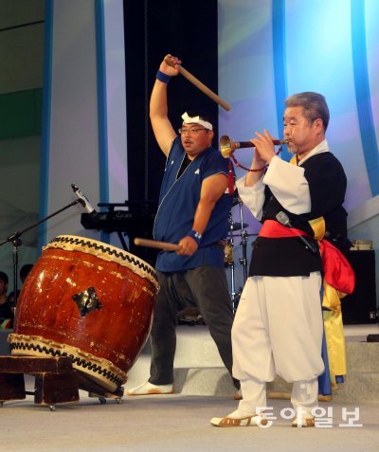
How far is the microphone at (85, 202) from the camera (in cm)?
874.9
